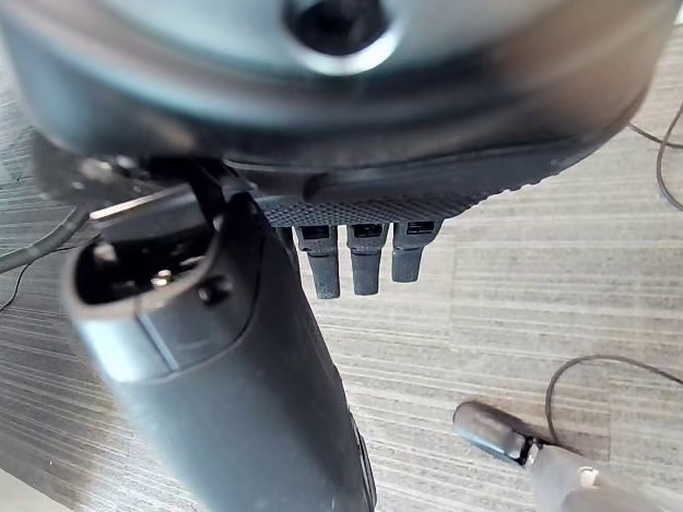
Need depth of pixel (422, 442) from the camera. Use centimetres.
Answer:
Measured from the camera, pixel (422, 442) is 61.4 cm away.
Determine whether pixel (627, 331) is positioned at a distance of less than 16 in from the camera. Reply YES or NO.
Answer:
NO
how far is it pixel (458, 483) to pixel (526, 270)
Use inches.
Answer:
The distance separating pixel (458, 483) and pixel (526, 270) is roughly 15.9 in.
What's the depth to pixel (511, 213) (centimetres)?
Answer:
The distance between the lens and pixel (511, 213) is 63.1 cm.
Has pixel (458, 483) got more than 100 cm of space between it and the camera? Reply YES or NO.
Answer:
NO
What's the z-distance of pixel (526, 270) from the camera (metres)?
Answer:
The camera is separated from pixel (526, 270) by 0.604 m.
